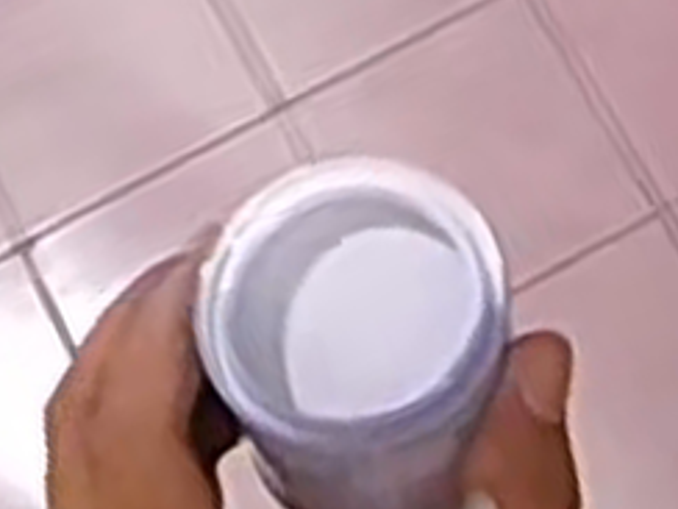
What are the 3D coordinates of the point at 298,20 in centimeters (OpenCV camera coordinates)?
(-4.7, -27.5, 262.0)

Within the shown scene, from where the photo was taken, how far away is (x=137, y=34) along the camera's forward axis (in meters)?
2.654

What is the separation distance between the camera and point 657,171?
2.505 meters

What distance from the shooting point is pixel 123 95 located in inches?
104.45

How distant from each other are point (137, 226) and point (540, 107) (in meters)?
0.502

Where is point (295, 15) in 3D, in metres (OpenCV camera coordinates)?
(-0.051, -0.282, 2.624)

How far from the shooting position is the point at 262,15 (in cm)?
263.1

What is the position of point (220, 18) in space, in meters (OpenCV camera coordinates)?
(-0.139, -0.279, 2.637)

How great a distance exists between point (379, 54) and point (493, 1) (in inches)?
5.85

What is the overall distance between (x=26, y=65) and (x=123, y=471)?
2.312 meters

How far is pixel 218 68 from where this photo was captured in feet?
8.606

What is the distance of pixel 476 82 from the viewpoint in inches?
100.98

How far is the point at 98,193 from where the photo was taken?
267.6cm

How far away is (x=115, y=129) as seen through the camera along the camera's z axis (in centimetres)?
265.8

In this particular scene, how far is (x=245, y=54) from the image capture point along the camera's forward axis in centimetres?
260.5
